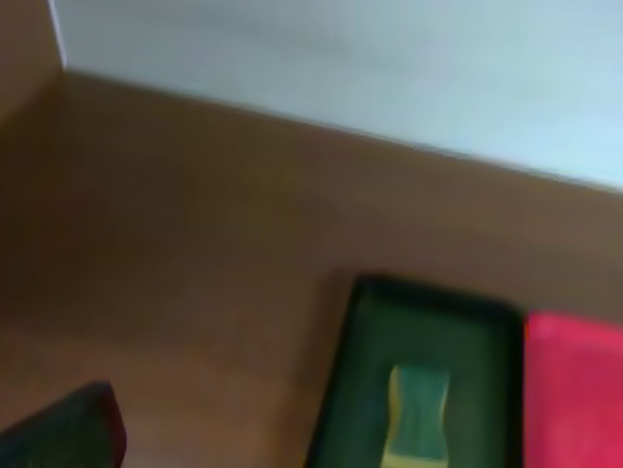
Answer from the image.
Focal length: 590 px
### Need depth of the spot at pixel (378, 336) from the camera.
I'd say 622 mm.

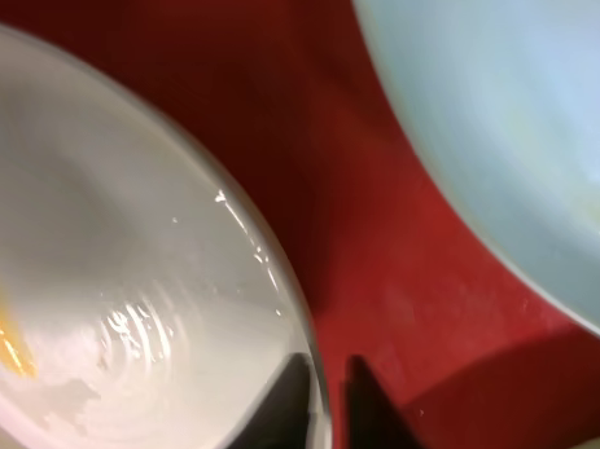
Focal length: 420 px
### Need depth of the spot at pixel (473, 268) from the camera.
I'd say 99 mm.

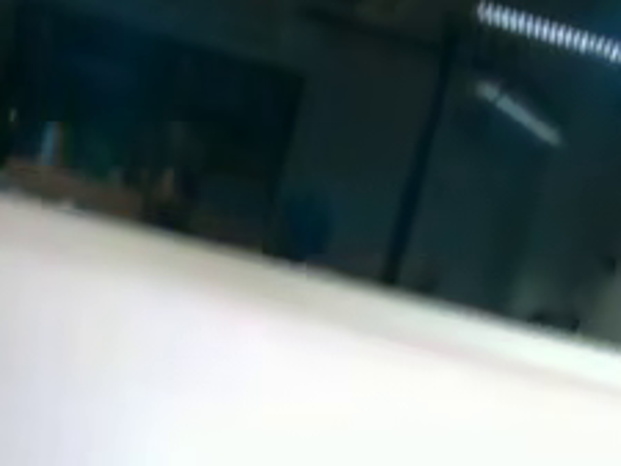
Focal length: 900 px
### Need depth of the spot at pixel (500, 86) from the camera.
I'd say 683 mm.

